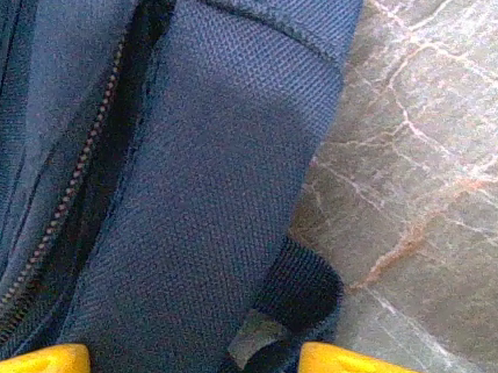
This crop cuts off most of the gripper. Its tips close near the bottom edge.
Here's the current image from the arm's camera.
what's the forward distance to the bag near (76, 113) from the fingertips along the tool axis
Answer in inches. 0.9
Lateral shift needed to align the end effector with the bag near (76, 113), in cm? 2.5 left
